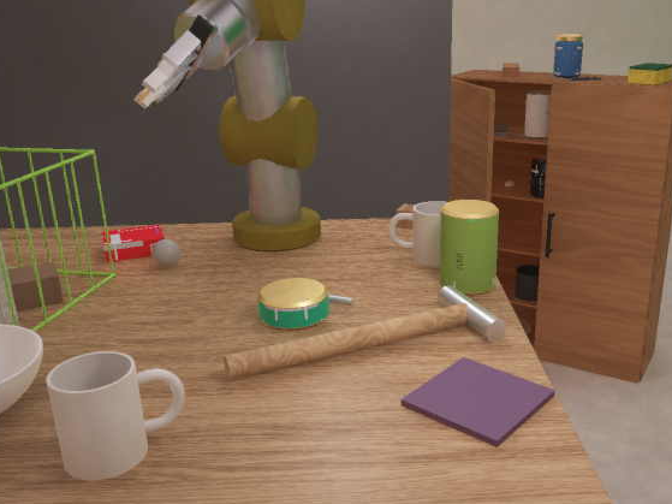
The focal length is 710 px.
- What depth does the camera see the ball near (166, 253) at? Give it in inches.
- Around 40.5 in
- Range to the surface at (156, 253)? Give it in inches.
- Around 40.6 in
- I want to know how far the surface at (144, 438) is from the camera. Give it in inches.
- Around 24.5 in
